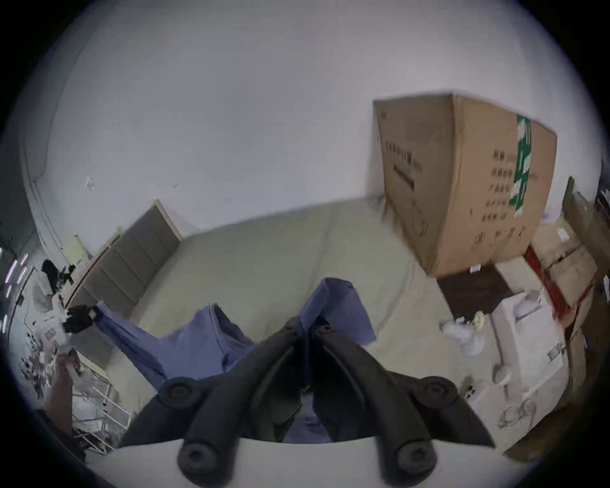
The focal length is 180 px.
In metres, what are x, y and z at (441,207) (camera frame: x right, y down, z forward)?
(0.337, -0.090, 0.357)

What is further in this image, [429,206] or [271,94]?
[271,94]

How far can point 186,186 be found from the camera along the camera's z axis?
0.99 meters

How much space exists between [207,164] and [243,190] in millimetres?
279

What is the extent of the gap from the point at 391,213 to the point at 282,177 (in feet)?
1.94

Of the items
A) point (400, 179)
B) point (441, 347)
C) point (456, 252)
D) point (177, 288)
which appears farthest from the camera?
point (177, 288)

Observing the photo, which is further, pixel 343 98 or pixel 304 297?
pixel 343 98

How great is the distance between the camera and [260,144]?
0.82 meters

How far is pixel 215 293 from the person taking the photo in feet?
2.19

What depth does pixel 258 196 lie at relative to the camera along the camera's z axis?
1.02m

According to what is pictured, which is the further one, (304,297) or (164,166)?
(164,166)

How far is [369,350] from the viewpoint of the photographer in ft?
1.22

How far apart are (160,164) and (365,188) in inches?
52.02

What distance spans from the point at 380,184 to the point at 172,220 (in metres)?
1.49

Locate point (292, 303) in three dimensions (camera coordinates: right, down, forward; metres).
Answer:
(-0.039, 0.187, 0.545)

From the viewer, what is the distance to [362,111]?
2.213 feet

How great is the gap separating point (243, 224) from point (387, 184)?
2.844ft

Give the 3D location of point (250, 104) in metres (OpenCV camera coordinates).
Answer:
(-0.265, -0.683, 0.679)

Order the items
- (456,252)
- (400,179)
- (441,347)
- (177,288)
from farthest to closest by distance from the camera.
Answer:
(177,288) → (400,179) → (456,252) → (441,347)

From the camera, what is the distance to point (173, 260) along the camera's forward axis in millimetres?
1016

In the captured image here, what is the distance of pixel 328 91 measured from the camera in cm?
62.8

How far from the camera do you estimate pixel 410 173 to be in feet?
1.65

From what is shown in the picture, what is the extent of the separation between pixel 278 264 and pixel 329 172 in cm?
54.7
